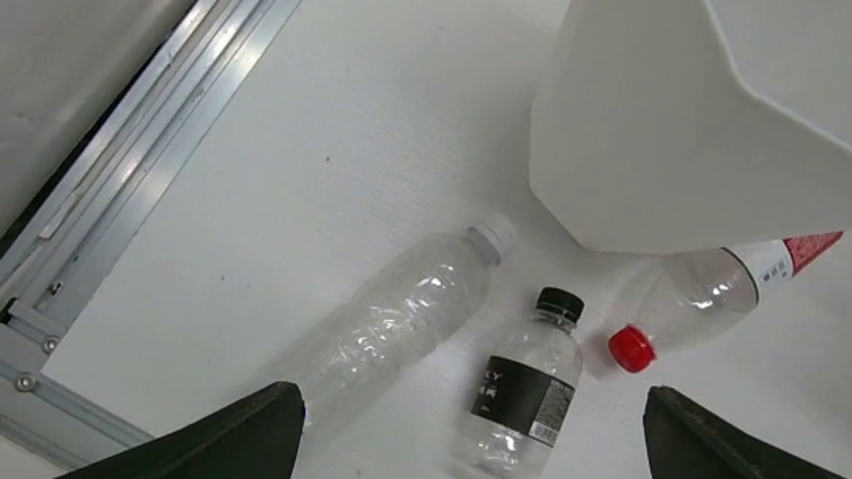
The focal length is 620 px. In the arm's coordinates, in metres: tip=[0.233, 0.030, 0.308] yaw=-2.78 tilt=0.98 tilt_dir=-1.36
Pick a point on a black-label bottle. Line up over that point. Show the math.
Black-label bottle: pixel (522, 396)
Where the gripper would land: (395, 386)
Offset right in the image: about 0.077 m
Offset up in the image: about -0.006 m
Image right, in the arm's axes = (cos(yaw), sin(yaw)) = (cos(-2.78), sin(-2.78)) = (-0.935, -0.354)
Image up, in the arm's axes = (-sin(yaw), cos(yaw)) = (0.354, -0.935)
Move = offset right * image right + offset up * image up = 0.077 * (-0.935, -0.354) + (-0.006) * (0.354, -0.935) = (-0.074, -0.022) m
Target = tip + move = (0.233, 0.030) + (-0.074, -0.022) = (0.159, 0.008) m
Distance to move = sqrt((-0.074)^2 + (-0.022)^2) = 0.077 m
Lined up before the move (within 0.02 m)? 0.077 >= 0.02, so no
